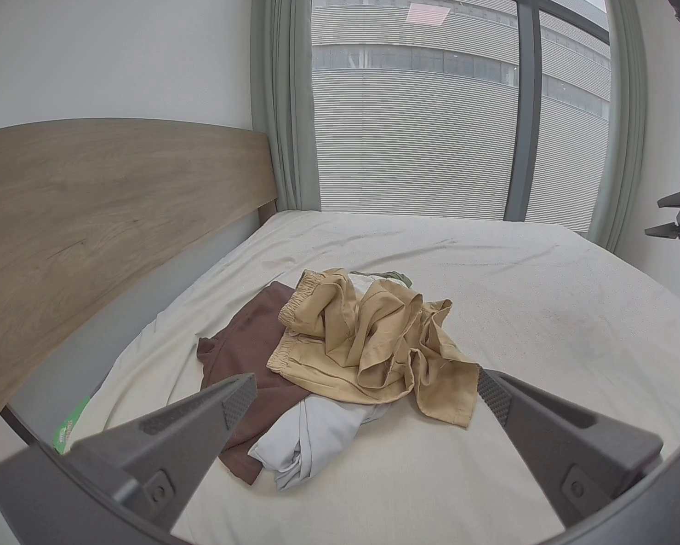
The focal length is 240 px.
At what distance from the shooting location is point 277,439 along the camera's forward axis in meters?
0.253

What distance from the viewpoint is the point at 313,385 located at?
1.066 ft

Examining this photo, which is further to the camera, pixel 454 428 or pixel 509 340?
pixel 509 340

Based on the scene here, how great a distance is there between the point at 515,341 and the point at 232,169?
44.62 inches

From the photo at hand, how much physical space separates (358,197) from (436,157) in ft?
1.854

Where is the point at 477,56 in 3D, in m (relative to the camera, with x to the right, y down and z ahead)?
(0.838, -1.351, 0.989)

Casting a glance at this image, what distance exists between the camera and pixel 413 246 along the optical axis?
91.7 cm

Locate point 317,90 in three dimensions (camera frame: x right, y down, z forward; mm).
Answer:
(-160, -1088, 1209)

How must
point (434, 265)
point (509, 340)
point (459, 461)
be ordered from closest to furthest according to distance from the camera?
point (459, 461) → point (509, 340) → point (434, 265)

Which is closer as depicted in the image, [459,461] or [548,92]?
[459,461]

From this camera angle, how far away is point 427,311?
44.8 centimetres

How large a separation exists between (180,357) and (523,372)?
66.1 centimetres

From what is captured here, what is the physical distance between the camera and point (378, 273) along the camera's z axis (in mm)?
723

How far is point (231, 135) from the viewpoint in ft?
2.872

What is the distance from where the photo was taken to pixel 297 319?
37.9cm

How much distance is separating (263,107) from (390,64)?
0.800m

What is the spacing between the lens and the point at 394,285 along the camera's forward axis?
17.25 inches

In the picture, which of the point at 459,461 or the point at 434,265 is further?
the point at 434,265

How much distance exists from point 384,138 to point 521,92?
1005 mm

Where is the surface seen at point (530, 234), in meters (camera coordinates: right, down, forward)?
(1.043, -0.198, 1.055)

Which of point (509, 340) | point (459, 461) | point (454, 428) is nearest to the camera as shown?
point (459, 461)

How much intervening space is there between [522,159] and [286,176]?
4.978 ft

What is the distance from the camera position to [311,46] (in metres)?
0.980
